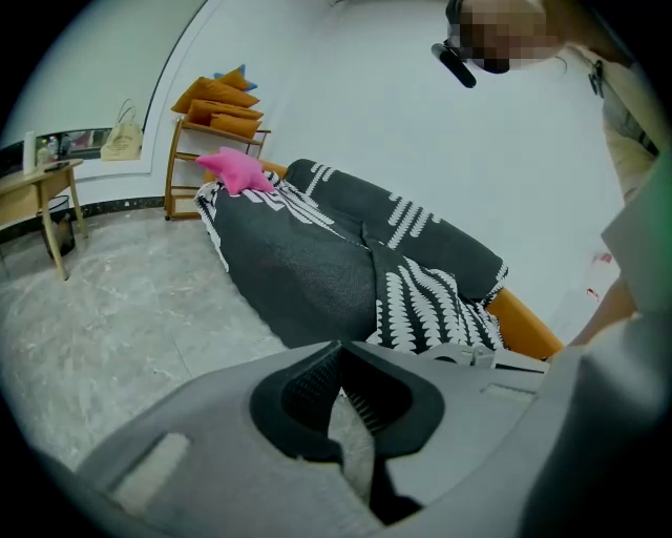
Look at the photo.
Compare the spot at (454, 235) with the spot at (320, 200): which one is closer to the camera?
That's the spot at (454, 235).

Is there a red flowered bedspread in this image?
no

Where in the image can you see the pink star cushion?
(236, 171)

